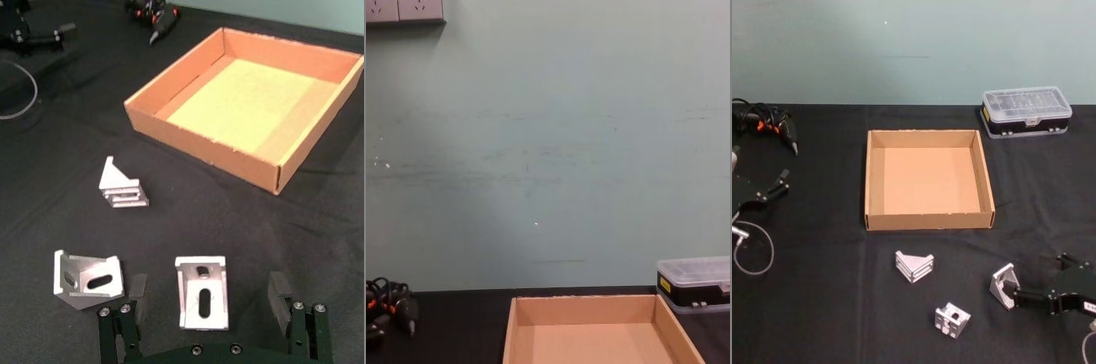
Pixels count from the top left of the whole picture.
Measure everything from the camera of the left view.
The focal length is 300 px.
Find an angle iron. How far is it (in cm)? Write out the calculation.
Position in the image: (203, 301)
Edges: (200, 256), (203, 330)
Span in the image = sqrt((203 - 200)^2 + (330 - 256)^2) = 74 px
True span ≈ 5.4 cm
Depth = focal length * true span / span in the image = 300 * 5.4 / 74 = 21.9 cm
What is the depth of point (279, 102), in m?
0.368
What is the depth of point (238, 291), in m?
0.234
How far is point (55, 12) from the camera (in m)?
0.699
